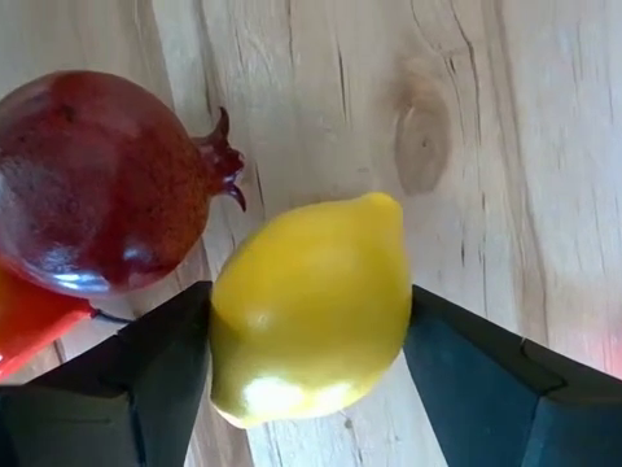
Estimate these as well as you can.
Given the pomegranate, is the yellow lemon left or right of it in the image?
right
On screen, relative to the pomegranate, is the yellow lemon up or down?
down
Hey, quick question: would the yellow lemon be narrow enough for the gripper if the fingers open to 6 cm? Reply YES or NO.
YES
